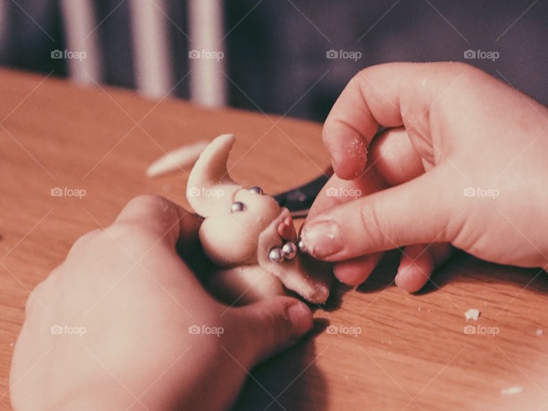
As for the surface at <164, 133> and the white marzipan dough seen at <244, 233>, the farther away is the surface at <164, 133>.
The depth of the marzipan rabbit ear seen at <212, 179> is 389 millimetres.
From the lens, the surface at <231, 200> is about 385 millimetres away.
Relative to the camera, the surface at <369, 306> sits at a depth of 397 millimetres.
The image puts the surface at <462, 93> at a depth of 394 millimetres.
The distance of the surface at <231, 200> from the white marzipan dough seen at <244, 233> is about 16 millimetres.
